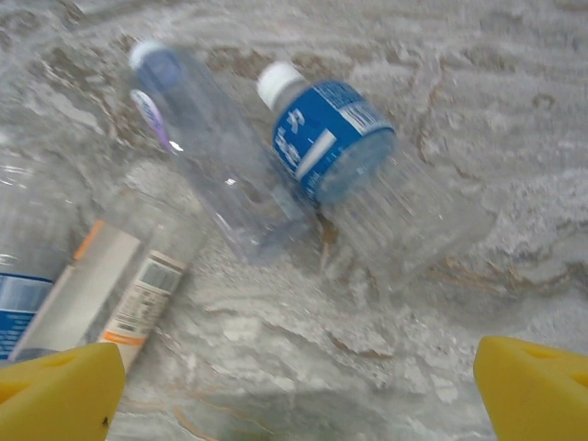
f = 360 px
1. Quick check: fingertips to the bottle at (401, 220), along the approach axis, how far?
14.5cm ahead.
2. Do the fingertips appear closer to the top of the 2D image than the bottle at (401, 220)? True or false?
False.
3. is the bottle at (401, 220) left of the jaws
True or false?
False.
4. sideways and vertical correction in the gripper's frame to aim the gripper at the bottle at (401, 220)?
You'd move 6.9cm to the right and 2.8cm down.
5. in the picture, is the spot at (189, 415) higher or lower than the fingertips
In the picture, the spot at (189, 415) appears lower than the fingertips.
